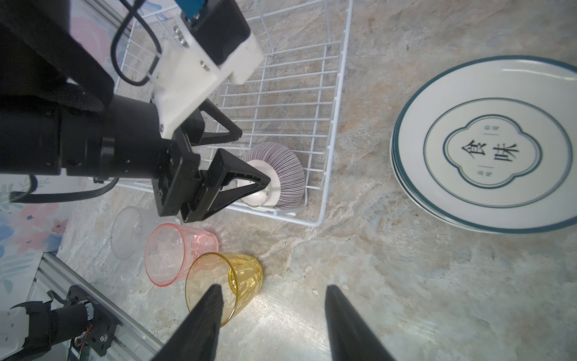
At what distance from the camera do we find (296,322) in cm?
29.1

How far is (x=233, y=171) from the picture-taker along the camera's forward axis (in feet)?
0.514

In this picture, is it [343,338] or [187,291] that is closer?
[343,338]

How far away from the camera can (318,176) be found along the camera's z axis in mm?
322

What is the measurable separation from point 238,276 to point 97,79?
0.219 m

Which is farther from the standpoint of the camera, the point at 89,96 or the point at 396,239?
the point at 396,239

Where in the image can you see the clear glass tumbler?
(128, 231)

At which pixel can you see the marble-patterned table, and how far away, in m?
[406,281], 0.249 m

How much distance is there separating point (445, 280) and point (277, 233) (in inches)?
8.59

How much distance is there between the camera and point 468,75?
0.769 feet

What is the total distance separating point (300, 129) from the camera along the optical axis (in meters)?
0.351

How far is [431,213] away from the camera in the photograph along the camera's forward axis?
9.13 inches

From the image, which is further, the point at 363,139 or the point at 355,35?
the point at 355,35

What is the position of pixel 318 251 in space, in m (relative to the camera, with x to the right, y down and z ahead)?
(0.067, 0.098, 0.298)

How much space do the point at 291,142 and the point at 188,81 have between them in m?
0.233

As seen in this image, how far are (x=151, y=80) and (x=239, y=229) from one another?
0.267 m

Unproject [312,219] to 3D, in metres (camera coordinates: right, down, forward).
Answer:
(0.061, 0.057, 0.311)

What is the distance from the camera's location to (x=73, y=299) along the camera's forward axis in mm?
484

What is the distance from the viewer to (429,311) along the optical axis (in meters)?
0.235
